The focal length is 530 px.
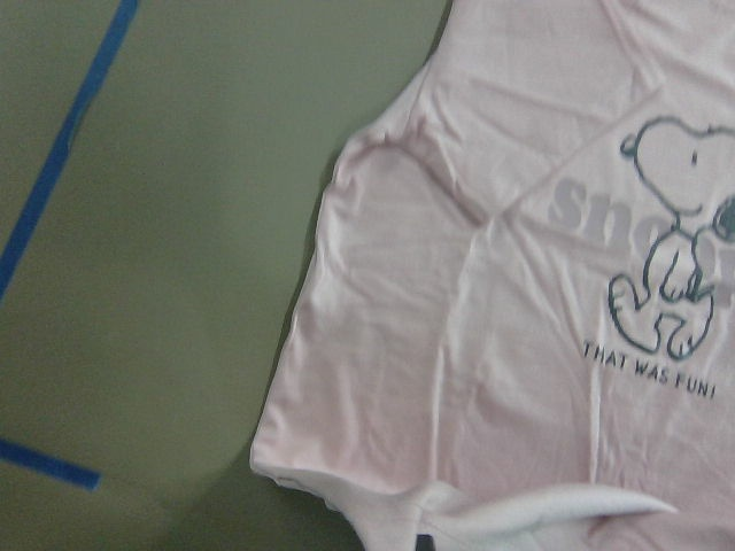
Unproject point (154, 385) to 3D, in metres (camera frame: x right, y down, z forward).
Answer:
(-0.126, 0.063, 0.315)

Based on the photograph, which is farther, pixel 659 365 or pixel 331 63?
pixel 659 365

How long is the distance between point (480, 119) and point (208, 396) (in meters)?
0.248

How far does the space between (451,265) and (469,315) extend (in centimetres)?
3.6

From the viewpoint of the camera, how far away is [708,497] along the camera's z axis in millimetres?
350

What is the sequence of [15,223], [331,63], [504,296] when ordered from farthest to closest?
[504,296], [331,63], [15,223]

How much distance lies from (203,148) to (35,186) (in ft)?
0.316

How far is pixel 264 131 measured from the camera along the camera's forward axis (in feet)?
1.086

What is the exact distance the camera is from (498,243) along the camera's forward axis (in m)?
0.367

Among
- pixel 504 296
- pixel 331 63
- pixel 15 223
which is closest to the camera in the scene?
pixel 15 223

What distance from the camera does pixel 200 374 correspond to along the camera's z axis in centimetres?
32.0

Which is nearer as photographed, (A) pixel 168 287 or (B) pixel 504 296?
(A) pixel 168 287

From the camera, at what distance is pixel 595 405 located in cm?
37.0

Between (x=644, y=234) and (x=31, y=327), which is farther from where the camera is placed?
(x=644, y=234)

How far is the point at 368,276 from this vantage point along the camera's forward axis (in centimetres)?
34.2

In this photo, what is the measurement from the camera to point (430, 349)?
0.354m

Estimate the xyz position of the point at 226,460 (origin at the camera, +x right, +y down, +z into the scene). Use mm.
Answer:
(-84, 109, 320)

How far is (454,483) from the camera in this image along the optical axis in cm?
33.4

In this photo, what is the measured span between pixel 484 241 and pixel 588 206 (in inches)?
3.37

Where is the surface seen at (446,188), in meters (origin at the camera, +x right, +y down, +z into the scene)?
(0.051, -0.059, 0.349)

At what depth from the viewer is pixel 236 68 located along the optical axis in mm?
328

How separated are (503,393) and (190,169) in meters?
0.248

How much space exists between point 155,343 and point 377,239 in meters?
0.148
